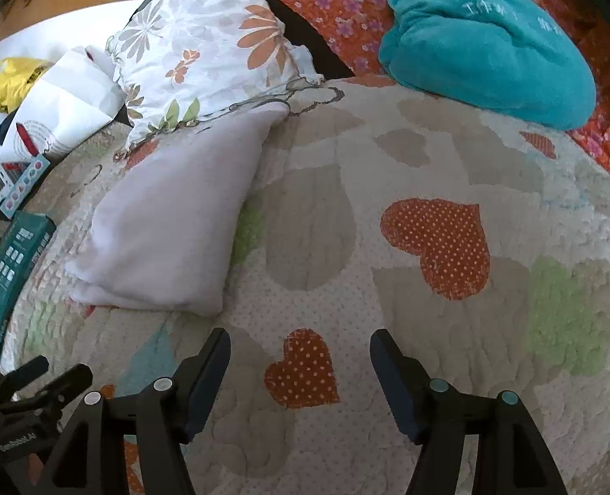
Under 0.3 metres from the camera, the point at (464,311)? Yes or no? Yes
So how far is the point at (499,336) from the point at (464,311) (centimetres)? 2.8 centimetres
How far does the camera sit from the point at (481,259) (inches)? 5.9 inches
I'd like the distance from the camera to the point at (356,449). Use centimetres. 9.5 centimetres
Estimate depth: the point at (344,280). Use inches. 6.3 inches
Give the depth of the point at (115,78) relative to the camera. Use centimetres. 43.7 centimetres
